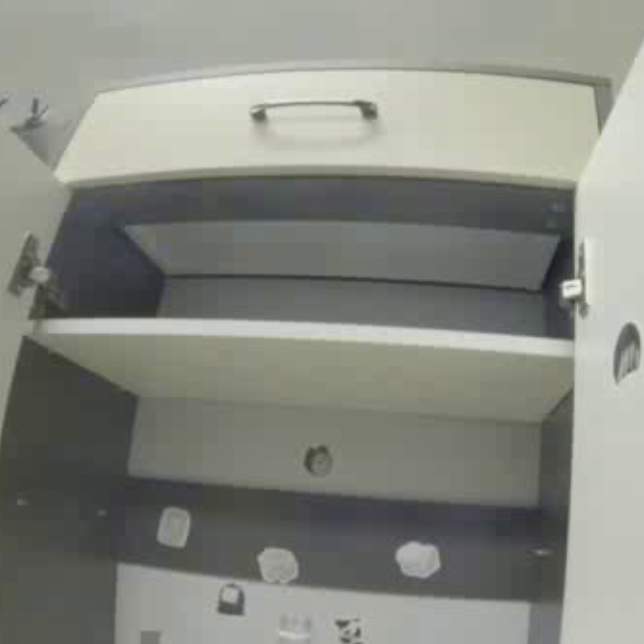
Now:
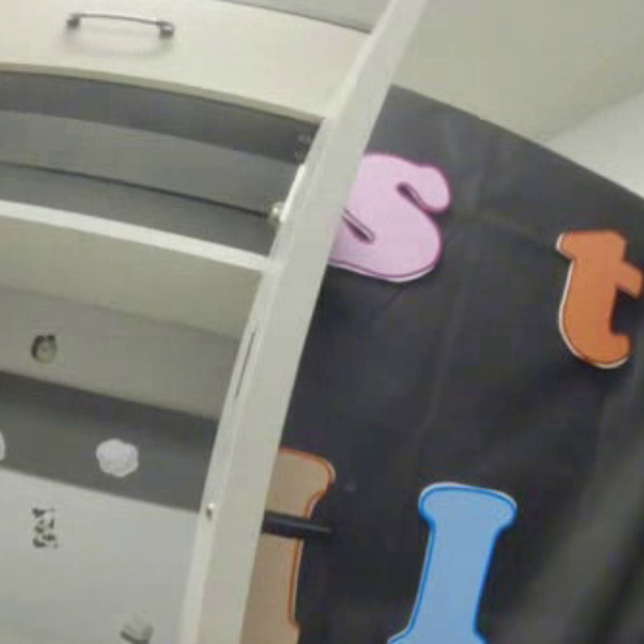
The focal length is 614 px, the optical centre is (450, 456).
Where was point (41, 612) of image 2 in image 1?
out of view
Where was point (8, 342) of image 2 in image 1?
[277, 460]
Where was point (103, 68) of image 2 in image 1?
[308, 161]
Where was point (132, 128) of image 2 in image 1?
[358, 223]
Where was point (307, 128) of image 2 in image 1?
[560, 194]
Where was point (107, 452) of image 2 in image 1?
[406, 555]
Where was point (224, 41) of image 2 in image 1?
[436, 114]
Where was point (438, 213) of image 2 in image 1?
out of view
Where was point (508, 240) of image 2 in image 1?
out of view
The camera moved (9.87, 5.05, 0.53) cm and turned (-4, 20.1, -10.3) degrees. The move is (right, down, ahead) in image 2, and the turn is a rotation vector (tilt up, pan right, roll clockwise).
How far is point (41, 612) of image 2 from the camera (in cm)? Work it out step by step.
Same point in image 1: out of view, so can't triangulate
Depth by eye ≈ 58.0 cm
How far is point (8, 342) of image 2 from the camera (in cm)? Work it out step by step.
Same point in image 1: (277, 460)
Lens distortion: too large to triangulate
Depth by eye ≈ 57.5 cm
